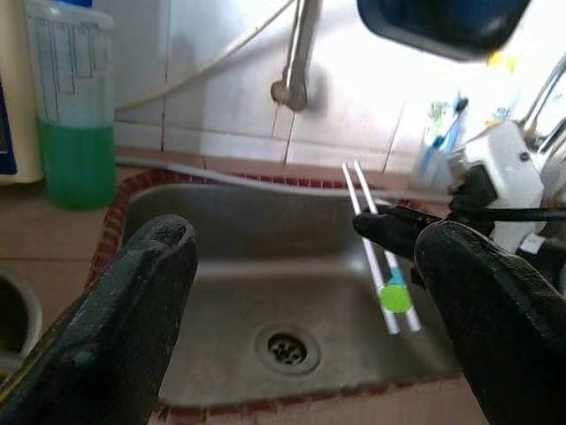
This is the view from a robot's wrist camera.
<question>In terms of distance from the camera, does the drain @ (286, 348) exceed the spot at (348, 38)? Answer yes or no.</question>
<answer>No</answer>
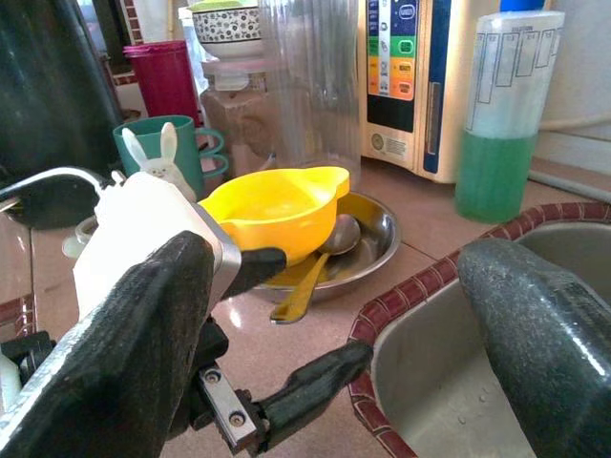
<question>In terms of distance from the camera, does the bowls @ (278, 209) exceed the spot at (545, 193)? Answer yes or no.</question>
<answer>No</answer>
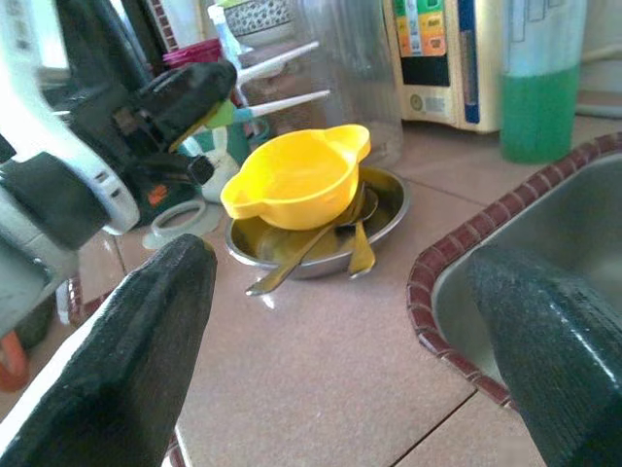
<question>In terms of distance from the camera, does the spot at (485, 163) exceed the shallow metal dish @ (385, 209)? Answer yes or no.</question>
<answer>Yes</answer>
